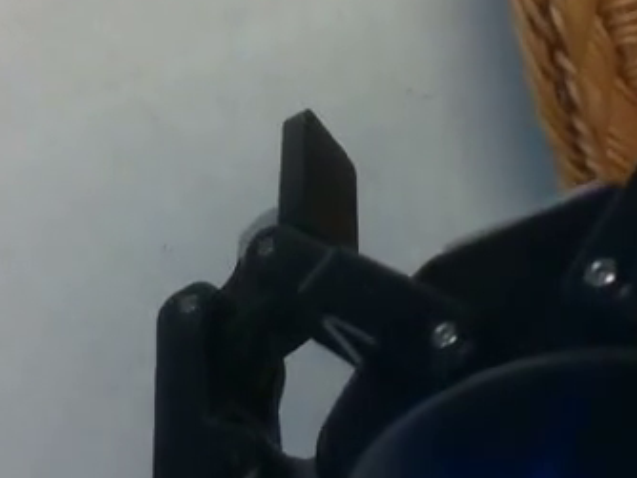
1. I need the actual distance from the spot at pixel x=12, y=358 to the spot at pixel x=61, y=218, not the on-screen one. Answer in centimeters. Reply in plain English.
A string stretched from the spot at pixel x=12, y=358 to the spot at pixel x=61, y=218 would measure 6.1 cm.
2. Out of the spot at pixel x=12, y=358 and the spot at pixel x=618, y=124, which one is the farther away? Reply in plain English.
Given the spot at pixel x=12, y=358 and the spot at pixel x=618, y=124, the farther one from the lens is the spot at pixel x=12, y=358.
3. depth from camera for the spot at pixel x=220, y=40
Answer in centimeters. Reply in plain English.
The spot at pixel x=220, y=40 sits 40.4 cm from the camera.
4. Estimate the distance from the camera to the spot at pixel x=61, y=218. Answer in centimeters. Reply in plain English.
The spot at pixel x=61, y=218 is at a depth of 42.6 cm.
